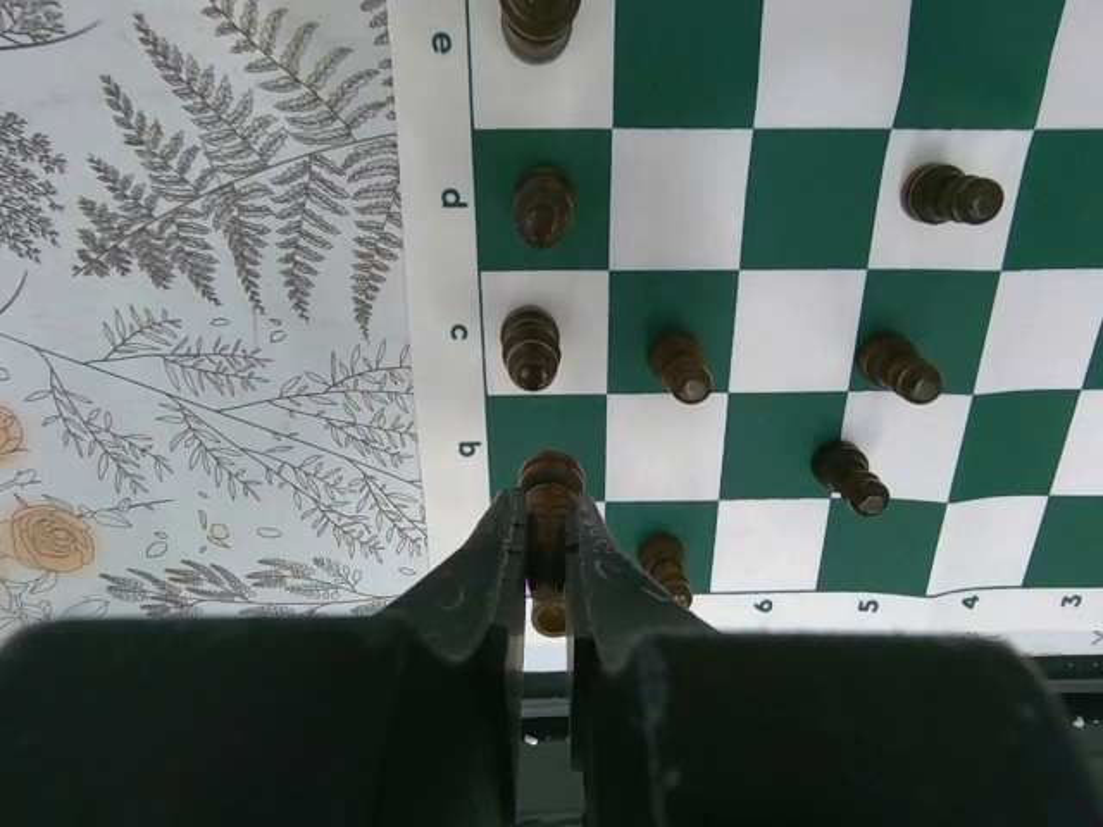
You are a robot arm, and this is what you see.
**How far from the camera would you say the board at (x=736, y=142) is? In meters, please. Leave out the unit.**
0.178

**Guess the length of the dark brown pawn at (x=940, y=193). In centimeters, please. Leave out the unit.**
2.5

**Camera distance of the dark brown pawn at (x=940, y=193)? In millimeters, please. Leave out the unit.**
172

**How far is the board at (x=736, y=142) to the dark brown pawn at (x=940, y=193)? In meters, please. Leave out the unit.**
0.054

